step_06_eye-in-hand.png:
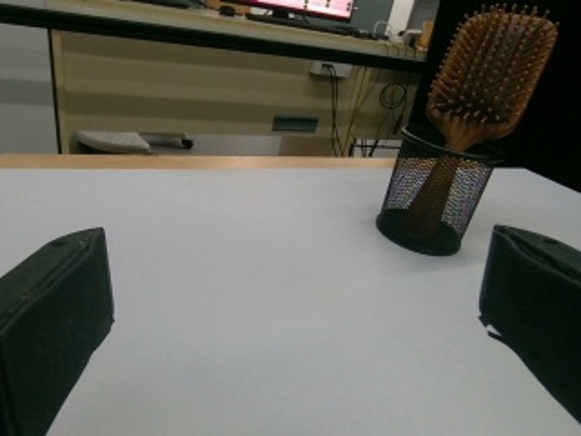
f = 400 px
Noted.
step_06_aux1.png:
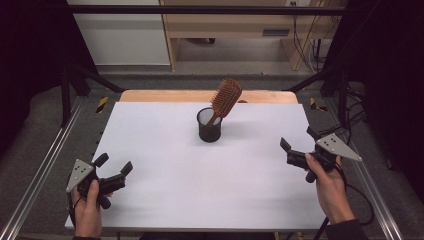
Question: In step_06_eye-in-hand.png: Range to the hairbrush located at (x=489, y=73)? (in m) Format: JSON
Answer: {"estimate_m": 0.372}

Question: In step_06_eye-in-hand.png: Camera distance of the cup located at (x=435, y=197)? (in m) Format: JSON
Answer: {"estimate_m": 0.355}

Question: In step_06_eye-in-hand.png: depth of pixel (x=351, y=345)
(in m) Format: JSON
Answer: {"estimate_m": 0.250}

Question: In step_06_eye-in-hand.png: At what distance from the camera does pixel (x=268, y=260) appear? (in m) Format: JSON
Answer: {"estimate_m": 0.314}

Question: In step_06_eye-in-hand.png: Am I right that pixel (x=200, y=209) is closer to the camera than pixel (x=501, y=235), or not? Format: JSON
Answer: {"estimate": false}

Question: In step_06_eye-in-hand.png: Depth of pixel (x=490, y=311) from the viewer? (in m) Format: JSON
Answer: {"estimate_m": 0.093}

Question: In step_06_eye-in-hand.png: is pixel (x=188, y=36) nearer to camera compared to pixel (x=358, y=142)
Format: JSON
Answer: {"estimate": true}

